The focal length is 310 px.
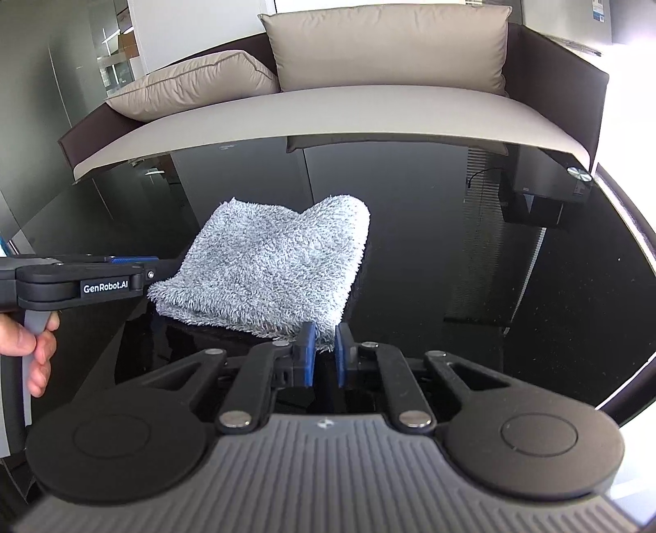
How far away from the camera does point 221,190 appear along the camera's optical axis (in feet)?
1.232

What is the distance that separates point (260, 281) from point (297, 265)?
0.091 ft

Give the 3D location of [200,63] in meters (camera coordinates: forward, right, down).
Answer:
(1.044, -0.546, -0.850)

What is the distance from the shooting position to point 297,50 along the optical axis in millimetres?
1005

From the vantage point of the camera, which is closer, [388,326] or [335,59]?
[388,326]

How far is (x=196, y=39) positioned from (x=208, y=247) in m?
1.790

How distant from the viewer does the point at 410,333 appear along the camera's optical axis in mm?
176

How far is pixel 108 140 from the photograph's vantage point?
50.35 inches

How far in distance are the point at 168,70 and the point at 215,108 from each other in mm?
460

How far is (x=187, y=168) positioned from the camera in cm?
47.7

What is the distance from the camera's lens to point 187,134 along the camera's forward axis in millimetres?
790

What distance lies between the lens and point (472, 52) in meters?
0.816

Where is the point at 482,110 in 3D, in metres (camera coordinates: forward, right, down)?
(0.651, 0.407, -0.387)

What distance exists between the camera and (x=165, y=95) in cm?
116.7

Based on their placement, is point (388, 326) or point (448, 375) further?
point (388, 326)

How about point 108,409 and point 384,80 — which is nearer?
point 108,409

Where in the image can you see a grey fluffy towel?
[270,266]

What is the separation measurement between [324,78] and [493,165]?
3.163 feet
